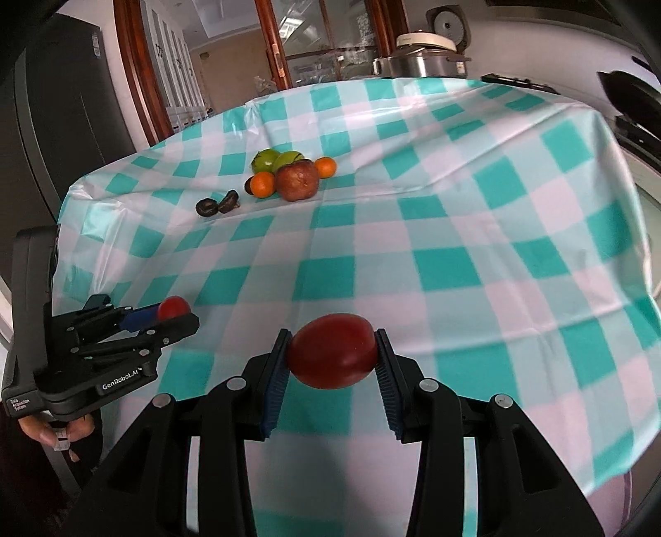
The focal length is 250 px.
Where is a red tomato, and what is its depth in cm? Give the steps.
Pixel: (331, 353)
Opposite edges: (325, 315), (338, 388)
Size in pixels = √((338 − 325)² + (388 − 315)²) = 74 px
Real size ≈ 3.2 cm
Depth = focal length × real size ÷ size in pixels = 250 × 3.2 ÷ 74 = 10.8 cm
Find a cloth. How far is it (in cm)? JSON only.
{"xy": [476, 220], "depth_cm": 25.9}
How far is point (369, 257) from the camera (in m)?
0.247
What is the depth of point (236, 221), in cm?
36.8
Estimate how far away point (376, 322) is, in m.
0.190
